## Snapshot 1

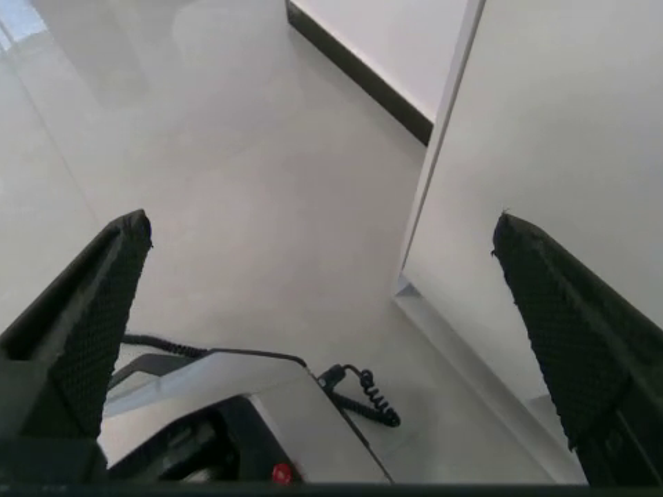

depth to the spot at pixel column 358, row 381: 553 millimeters
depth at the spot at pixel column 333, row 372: 547 millimeters
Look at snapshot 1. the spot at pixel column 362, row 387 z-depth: 544 millimeters
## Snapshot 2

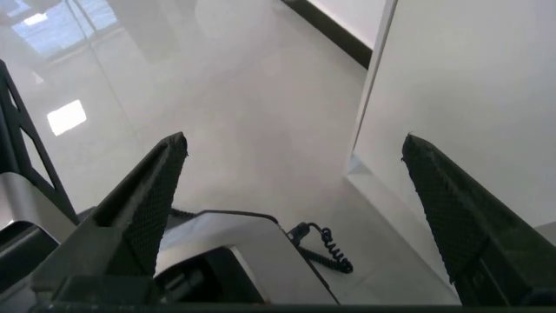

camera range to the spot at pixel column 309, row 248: 422 millimeters
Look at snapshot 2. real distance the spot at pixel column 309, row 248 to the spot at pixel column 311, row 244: 7 millimeters
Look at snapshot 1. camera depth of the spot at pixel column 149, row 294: 609 millimeters
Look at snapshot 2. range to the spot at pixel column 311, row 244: 418 millimeters
